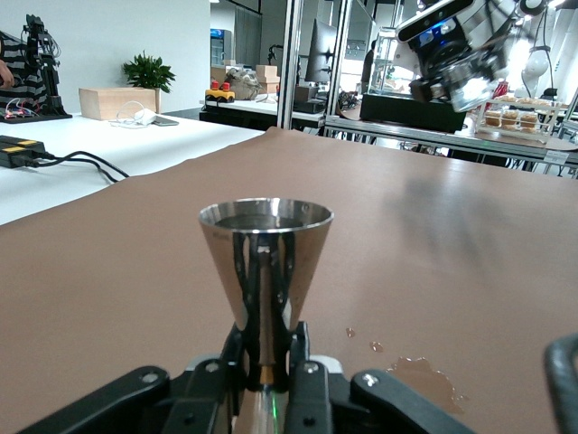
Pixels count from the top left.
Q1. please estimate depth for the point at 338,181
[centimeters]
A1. approximately 74 centimeters

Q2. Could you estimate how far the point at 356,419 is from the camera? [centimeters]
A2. approximately 11 centimeters

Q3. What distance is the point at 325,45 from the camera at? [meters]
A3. approximately 2.00 meters

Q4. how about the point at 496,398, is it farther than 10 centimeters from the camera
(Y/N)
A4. Y

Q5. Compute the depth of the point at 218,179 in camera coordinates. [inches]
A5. approximately 27 inches

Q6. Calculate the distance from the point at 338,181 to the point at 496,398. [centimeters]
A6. approximately 53 centimeters

